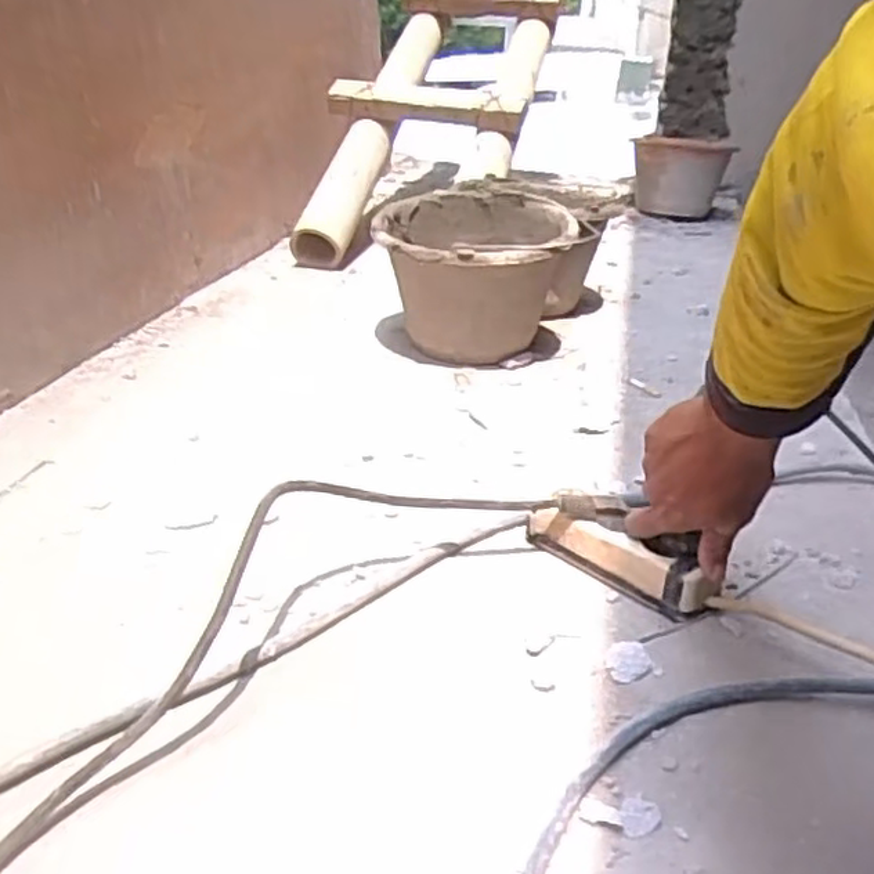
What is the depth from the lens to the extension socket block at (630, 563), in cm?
64.8
